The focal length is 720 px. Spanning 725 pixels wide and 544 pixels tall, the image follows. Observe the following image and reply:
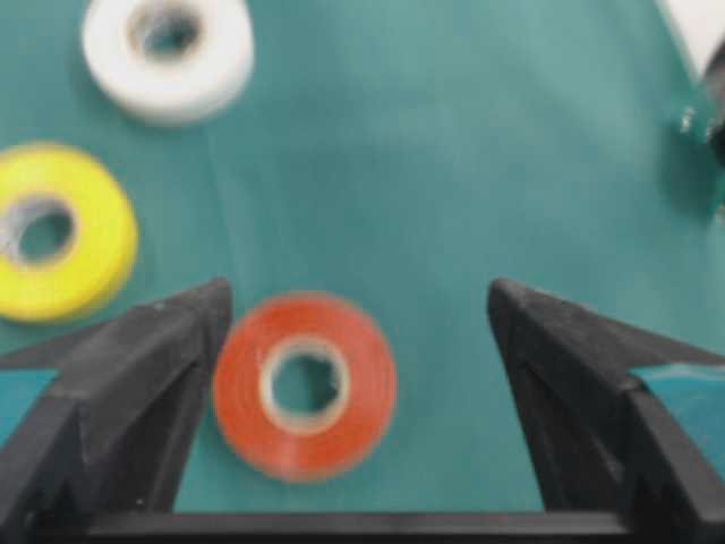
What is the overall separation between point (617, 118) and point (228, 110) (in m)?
0.188

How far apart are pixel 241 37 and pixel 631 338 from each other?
0.266m

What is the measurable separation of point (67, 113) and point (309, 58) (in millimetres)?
118

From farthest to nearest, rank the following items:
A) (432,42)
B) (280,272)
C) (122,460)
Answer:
(432,42) > (280,272) > (122,460)

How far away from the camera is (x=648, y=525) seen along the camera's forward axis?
0.287ft

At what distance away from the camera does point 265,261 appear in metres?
0.324

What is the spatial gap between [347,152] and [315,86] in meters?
0.038

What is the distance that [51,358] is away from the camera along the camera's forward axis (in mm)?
110

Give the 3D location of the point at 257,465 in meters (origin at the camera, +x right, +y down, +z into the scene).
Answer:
(-0.040, 0.083, 0.303)

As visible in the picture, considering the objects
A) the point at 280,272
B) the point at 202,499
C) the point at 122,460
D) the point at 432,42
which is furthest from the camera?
the point at 432,42

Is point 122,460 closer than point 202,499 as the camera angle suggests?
Yes

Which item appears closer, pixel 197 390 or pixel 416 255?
pixel 197 390

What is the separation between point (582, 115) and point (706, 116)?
55 millimetres

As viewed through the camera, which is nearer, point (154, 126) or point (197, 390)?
point (197, 390)

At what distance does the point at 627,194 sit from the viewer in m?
0.338

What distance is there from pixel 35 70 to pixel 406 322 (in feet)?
0.703

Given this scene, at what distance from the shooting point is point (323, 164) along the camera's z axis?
1.107 ft

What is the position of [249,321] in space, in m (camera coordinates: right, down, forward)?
(-0.042, 0.023, 0.299)

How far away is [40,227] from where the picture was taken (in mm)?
323

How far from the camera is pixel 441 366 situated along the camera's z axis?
12.41 inches

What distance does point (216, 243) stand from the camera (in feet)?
1.069

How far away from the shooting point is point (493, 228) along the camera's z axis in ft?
1.089

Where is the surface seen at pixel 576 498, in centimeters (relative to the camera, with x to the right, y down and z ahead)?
(3.8, 3.9, 12.2)
